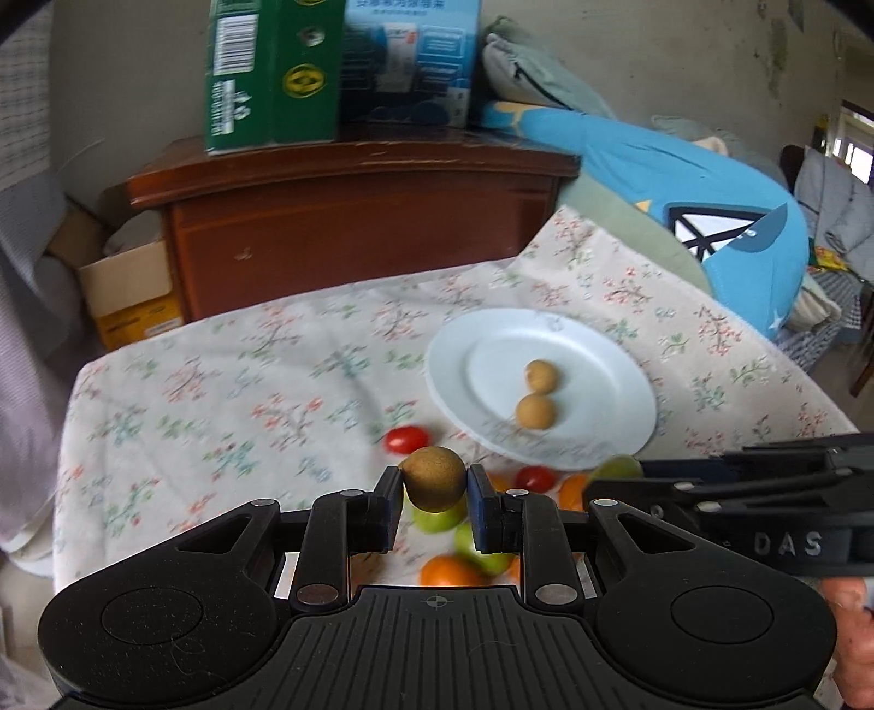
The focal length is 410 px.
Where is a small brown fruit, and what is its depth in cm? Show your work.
Pixel: (535, 410)
Endpoints: (515, 411), (555, 411)
Apparent span = 555 - 515 = 40 px
Physical span ≈ 3.0 cm
Depth = focal length * physical span / apparent span = 410 * 3.0 / 40 = 30.8 cm
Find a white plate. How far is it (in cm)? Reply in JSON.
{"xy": [480, 353], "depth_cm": 36.8}
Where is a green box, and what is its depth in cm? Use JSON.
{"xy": [274, 53], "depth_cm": 23.1}
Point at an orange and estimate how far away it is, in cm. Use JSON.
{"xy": [447, 570], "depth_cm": 18.7}
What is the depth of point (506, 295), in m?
0.463
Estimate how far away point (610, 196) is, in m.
0.425
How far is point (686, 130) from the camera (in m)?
0.822
